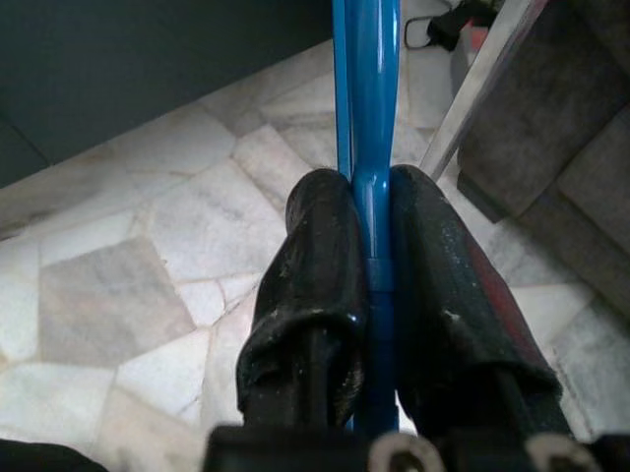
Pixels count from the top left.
in the picture how much farther away the spot at pixel [161, 300] is than the spot at pixel [68, 433]
I need it in m. Answer in a sentence.

Relative to the spot at pixel [68, 433], the spot at pixel [161, 300] is further back by 0.135 m.

Is the spot at pixel [265, 139] or the spot at pixel [559, 194] the nearer one? Answer in a sentence.

In the comparison between the spot at pixel [265, 139] and the spot at pixel [559, 194], the closer to the camera is the spot at pixel [559, 194].

What is the depth value of the spot at pixel [143, 226] in m? Answer in a sentence.

The distance between the lens and the spot at pixel [143, 226] is 0.932 m.

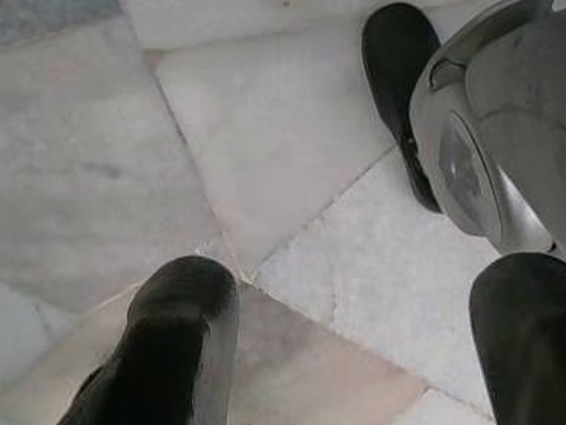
What is the depth value of the spot at pixel [421, 5] in m? Answer in a sentence.

The distance between the lens and the spot at pixel [421, 5] is 0.563 m.

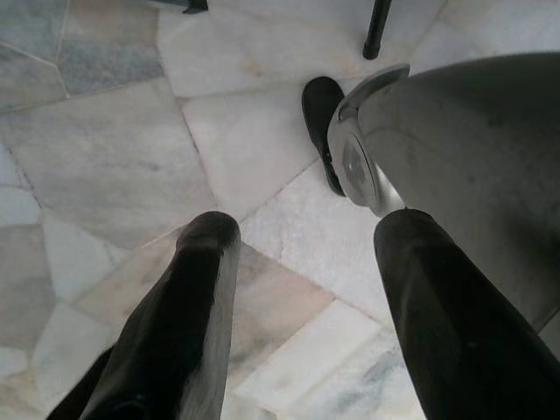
What is the depth value of the spot at pixel [49, 311] in m? Answer in a sentence.

The distance between the lens and the spot at pixel [49, 311] is 0.724 m.

